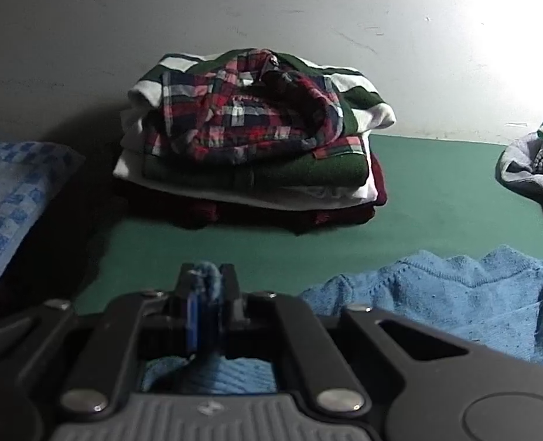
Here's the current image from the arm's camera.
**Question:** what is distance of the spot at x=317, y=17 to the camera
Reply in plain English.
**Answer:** Around 51.5 centimetres.

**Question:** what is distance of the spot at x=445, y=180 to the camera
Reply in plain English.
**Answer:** Around 53.6 centimetres.

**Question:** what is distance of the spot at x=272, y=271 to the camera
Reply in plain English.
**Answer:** Around 40.2 centimetres.

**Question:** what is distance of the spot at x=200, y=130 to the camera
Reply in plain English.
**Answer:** Around 40.1 centimetres.

